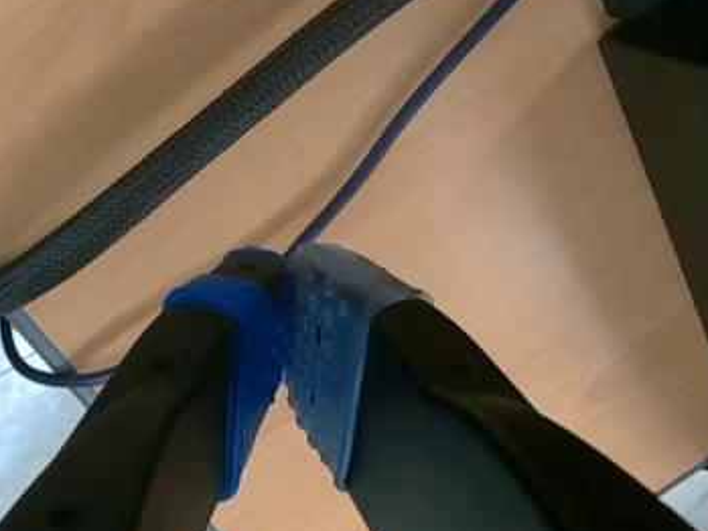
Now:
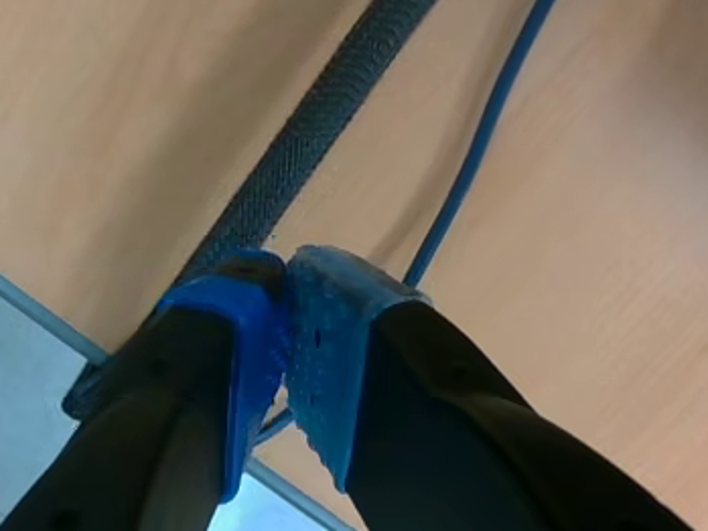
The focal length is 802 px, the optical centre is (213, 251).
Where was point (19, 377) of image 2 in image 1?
out of view
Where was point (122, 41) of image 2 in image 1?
out of view
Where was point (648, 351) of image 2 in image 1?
hidden
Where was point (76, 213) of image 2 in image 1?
out of view
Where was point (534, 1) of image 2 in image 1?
[448, 50]
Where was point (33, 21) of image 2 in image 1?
out of view
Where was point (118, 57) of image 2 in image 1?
out of view
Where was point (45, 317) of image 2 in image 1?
out of view
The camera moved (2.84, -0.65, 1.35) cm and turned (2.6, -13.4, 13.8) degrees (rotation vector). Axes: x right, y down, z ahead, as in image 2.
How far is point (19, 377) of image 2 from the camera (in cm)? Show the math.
In image 1: out of view, so can't triangulate
Depth by eye ≈ 106.1 cm
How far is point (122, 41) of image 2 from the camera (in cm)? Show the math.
In image 1: out of view, so can't triangulate
Depth by eye ≈ 24.9 cm
